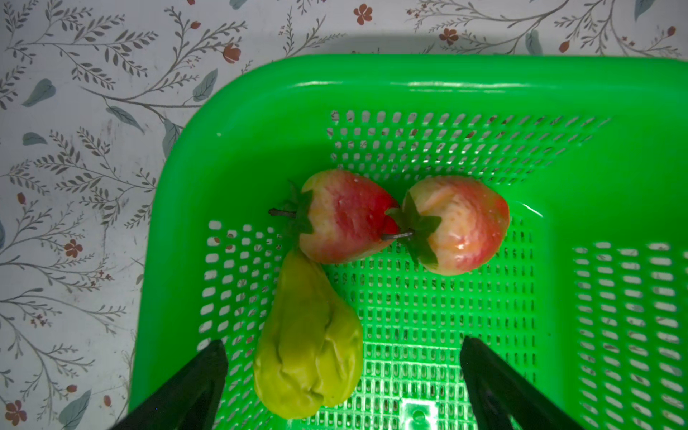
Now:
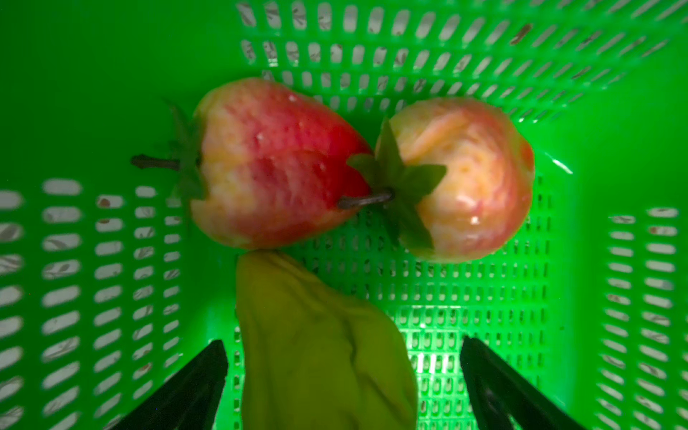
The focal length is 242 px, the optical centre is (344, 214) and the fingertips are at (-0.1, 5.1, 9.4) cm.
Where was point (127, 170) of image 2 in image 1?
[262, 216]
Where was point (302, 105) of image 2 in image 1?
[361, 183]
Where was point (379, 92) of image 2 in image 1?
[403, 170]
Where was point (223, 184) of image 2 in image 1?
[321, 225]
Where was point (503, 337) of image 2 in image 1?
[502, 339]
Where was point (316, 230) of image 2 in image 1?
[367, 253]
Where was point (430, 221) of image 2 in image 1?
[435, 248]
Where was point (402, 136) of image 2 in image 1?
[418, 200]
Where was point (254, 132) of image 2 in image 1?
[338, 199]
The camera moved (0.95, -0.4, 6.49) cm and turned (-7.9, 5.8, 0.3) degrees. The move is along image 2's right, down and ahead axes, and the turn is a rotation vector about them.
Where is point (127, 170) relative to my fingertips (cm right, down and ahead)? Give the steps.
In image 1: (262, 216)
Lens distortion: small
Without the rotation = (262, 216) rotated by (7.9, -5.8, -0.3) degrees = (233, 182)
Shift in x = 233 − 127 = 106 px
Pixels from centre = 233 − 344 = -111 px
Depth = (focal length × move right − pixels from centre × move ahead) ÷ shift = (242 × 0.95 − (-111) × 6.49) ÷ 106 = (229.9 − (-720.39)) ÷ 106 = 950.29 ÷ 106 = 9.0 cm
Right of the camera = (x − centre x) × depth ÷ focal length = (127 − 344) × 9.0 ÷ 242 = -8.1 cm
Down from the camera = (y − centre y) × depth ÷ focal length = (170 − 214) × 9.0 ÷ 242 = -1.6 cm
From the fingertips = (right, down, depth) − fingertips = (-8.1, -1.6, 9.0) − (-0.1, 5.1, 9.4) = (-8.0, -6.7, -0.4) cm
If I closed now, would that point be between the fingertips? no
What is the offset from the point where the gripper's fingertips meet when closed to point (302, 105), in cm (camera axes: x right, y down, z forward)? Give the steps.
In image 1: (361, 183)
Lens distortion: small
Without the rotation = (361, 183) rotated by (7.9, -5.8, -0.3) degrees = (336, 148)
Shift in y = 148 − 105 = 43 px
Pixels from centre = 148 − 214 = -66 px
Depth = (focal length × move down − pixels from centre × move ahead) ÷ shift = (242 × (-0.4) − (-66) × 6.49) ÷ 43 = (-96.8 − (-428.34)) ÷ 43 = 331.54 ÷ 43 = 7.7 cm
Right of the camera ≈ -1.3 cm
Down from the camera ≈ -3.3 cm
From the fingertips = (right, down, depth) − fingertips = (-1.3, -3.3, 7.7) − (-0.1, 5.1, 9.4) = (-1.2, -8.4, -1.7) cm
If I closed now, would that point be between the fingertips? no
